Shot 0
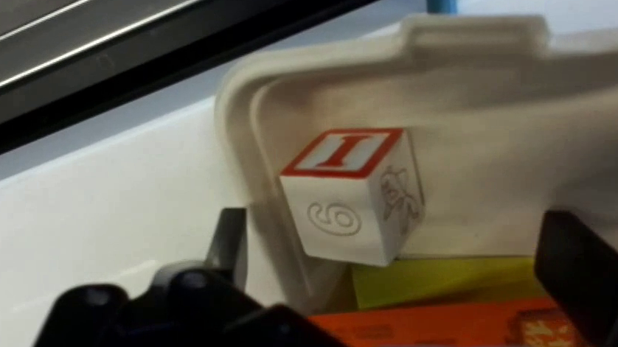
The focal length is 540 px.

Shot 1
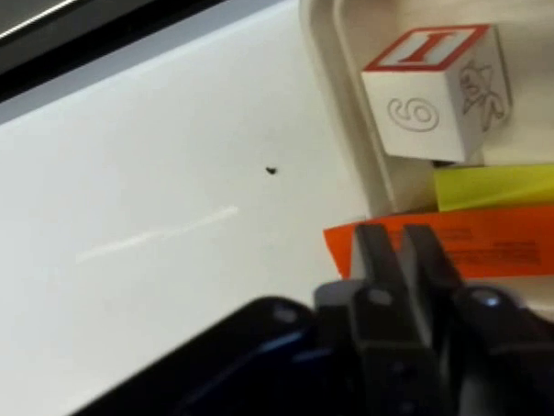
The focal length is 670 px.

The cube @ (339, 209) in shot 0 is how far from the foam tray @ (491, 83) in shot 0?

5.1 centimeters

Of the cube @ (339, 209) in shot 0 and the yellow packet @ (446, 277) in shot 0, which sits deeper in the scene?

The yellow packet

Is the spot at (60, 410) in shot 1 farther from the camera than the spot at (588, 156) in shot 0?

Yes

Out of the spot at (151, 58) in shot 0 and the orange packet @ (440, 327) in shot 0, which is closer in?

The orange packet @ (440, 327) in shot 0

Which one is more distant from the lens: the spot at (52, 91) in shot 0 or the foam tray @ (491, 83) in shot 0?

The spot at (52, 91) in shot 0

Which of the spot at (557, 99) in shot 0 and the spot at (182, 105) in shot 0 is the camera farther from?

The spot at (182, 105) in shot 0

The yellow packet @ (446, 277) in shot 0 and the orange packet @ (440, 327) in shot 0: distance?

2.1 centimeters

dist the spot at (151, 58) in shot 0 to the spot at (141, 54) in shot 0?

0.4 centimeters

